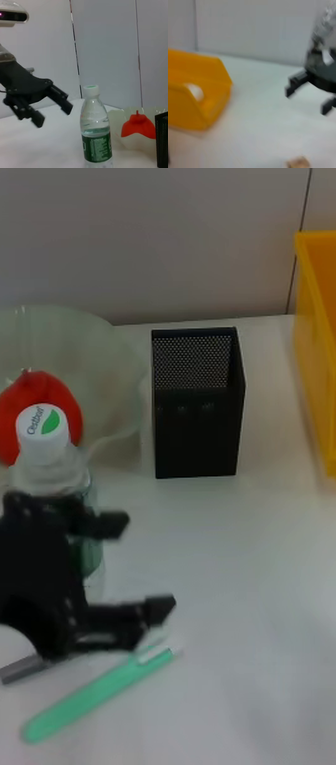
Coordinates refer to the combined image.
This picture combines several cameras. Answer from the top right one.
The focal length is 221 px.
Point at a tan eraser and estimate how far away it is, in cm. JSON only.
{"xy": [298, 162], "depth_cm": 38.1}
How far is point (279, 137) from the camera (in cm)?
45.0
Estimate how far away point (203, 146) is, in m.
0.425
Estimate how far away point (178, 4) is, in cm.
68.1
